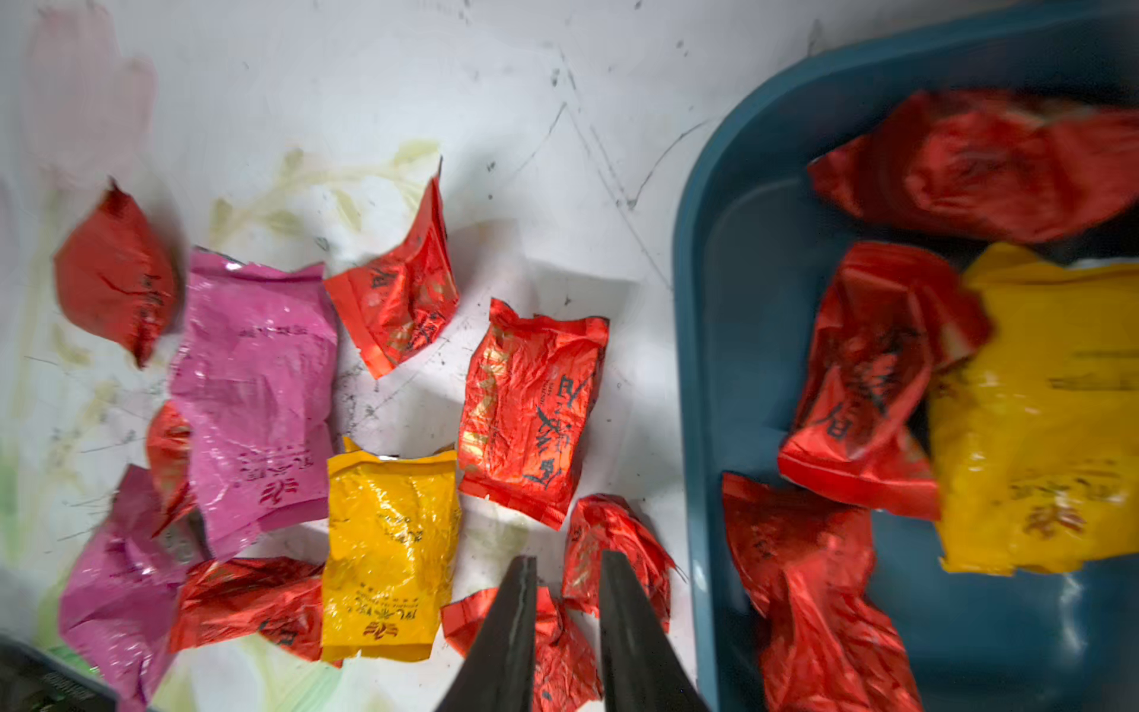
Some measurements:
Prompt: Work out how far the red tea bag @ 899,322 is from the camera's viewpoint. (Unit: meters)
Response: The red tea bag @ 899,322 sits 0.139 m from the camera.

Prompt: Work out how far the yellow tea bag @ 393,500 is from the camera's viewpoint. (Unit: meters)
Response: The yellow tea bag @ 393,500 sits 0.181 m from the camera.

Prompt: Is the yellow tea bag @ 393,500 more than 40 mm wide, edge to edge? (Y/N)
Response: Y

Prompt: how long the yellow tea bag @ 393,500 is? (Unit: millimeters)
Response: The true length of the yellow tea bag @ 393,500, not its pixel size, is 98 mm.

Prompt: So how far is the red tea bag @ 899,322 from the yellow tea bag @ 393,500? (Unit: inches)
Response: Going straight from the red tea bag @ 899,322 to the yellow tea bag @ 393,500 covers 8.3 in.

